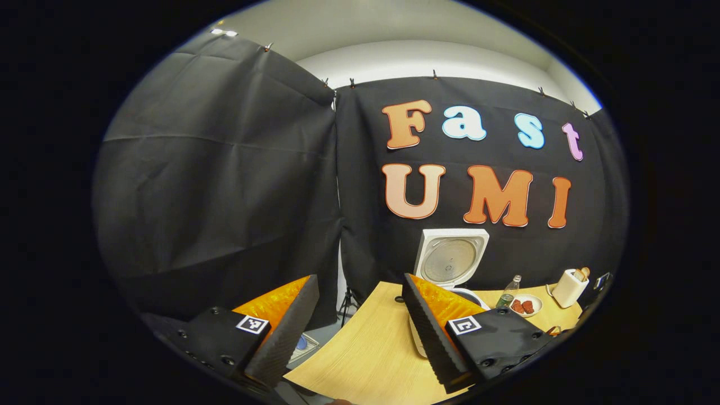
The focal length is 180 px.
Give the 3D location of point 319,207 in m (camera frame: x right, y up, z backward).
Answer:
(-0.212, -0.024, -0.917)

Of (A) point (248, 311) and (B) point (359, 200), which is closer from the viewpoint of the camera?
(A) point (248, 311)

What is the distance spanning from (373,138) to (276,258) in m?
0.85

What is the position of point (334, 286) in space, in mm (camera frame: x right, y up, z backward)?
(-174, -637, -1092)

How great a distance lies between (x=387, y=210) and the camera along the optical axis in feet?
3.17

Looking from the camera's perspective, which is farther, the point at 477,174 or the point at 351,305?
the point at 351,305

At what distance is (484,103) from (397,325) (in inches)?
49.16

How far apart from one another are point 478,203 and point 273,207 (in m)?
0.88

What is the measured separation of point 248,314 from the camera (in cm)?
7.2

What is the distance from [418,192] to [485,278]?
64.3cm

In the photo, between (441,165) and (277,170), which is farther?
(441,165)

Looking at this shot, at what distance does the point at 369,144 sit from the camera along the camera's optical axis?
1.00m

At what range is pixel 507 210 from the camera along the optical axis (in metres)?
0.64

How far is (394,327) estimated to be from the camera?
1.664ft

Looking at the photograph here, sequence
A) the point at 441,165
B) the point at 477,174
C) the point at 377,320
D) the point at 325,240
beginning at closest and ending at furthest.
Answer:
1. the point at 377,320
2. the point at 477,174
3. the point at 441,165
4. the point at 325,240

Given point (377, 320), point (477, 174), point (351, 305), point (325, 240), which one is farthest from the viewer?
point (351, 305)

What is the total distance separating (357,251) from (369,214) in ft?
0.93

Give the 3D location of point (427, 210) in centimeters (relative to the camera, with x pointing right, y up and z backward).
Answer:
(32.8, -4.2, -84.1)

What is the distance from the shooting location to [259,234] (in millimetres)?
561

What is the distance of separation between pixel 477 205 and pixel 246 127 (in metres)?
1.02

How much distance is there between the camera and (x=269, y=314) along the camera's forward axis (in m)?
0.08

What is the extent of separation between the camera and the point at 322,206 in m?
0.94

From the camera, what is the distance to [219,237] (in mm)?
409
